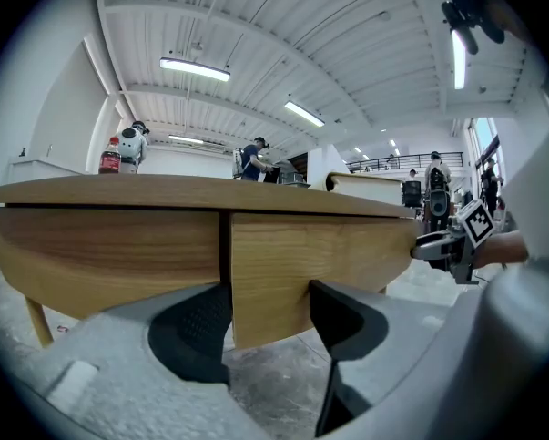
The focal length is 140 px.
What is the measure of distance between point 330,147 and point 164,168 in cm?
610.0

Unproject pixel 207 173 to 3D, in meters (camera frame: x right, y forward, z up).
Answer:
(-2.618, 4.876, 1.794)

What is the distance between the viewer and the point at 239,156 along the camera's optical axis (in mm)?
2078

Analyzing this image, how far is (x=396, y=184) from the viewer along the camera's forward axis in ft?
0.642

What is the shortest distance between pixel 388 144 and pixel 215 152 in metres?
6.491

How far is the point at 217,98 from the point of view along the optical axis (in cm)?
241.4

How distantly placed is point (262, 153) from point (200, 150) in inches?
101.38

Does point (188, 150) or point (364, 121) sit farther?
point (188, 150)

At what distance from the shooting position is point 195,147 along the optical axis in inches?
177.92

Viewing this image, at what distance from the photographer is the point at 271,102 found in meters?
2.681

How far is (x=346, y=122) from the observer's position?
121.03 inches

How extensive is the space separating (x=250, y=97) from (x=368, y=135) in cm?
337.4

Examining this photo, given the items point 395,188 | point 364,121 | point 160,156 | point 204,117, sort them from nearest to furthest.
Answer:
1. point 395,188
2. point 364,121
3. point 204,117
4. point 160,156

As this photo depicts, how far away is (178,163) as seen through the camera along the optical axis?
14.072ft

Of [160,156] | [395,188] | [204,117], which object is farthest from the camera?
[160,156]

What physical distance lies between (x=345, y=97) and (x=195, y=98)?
322.5 cm

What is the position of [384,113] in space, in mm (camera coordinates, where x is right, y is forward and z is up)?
(2675, 2262, 2572)

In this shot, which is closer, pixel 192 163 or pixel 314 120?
pixel 314 120

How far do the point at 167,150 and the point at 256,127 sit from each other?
3397 millimetres

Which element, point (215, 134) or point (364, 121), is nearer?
point (364, 121)

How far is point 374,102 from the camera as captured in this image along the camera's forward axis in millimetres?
1996

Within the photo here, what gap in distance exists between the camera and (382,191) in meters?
0.199

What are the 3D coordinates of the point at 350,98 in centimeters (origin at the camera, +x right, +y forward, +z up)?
(159.3, 209.1, 254.7)
